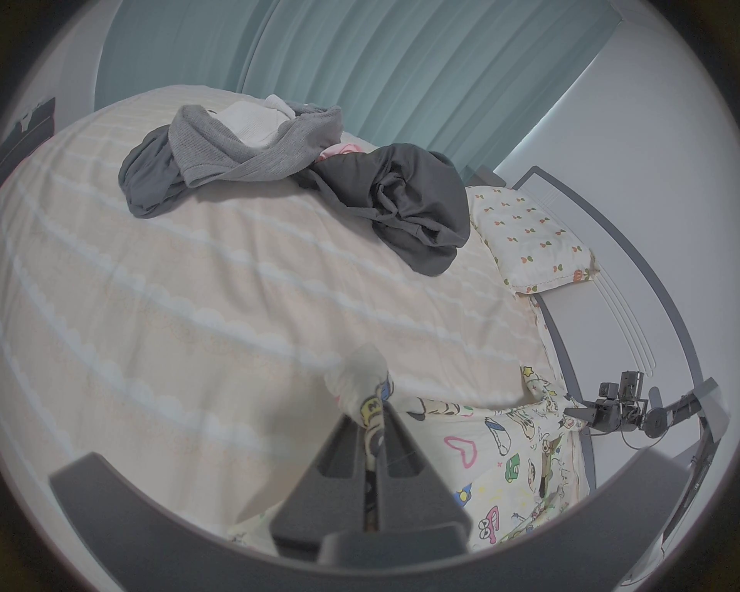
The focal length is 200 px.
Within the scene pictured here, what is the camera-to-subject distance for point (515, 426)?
0.557 feet

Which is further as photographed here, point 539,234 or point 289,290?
point 539,234

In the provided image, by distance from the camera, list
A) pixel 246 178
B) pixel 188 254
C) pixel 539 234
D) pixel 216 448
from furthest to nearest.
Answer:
pixel 539 234
pixel 246 178
pixel 188 254
pixel 216 448

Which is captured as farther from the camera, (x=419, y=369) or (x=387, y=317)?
(x=387, y=317)

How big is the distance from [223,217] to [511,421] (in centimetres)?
41.5

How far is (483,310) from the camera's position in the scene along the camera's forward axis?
0.37 m

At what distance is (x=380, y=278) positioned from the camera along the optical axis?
27.6 centimetres

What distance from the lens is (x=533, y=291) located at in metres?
0.56

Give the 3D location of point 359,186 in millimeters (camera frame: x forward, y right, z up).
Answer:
(260, -14, 154)

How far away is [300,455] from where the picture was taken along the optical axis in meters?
0.12

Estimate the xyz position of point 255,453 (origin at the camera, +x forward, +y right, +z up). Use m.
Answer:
(0.105, -0.079, -0.110)

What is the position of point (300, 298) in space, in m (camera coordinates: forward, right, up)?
(0.196, -0.069, -0.002)

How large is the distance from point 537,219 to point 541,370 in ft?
2.14

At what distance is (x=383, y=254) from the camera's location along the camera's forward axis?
12.30 inches

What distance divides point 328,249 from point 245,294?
0.413 ft

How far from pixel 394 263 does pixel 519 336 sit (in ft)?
1.20

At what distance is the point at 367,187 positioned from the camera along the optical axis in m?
0.26

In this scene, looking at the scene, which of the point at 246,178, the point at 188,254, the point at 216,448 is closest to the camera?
the point at 216,448

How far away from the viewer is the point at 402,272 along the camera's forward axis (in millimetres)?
312

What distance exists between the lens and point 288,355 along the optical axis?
157mm

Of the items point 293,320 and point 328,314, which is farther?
point 328,314

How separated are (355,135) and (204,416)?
4.408ft

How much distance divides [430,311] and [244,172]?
0.31m
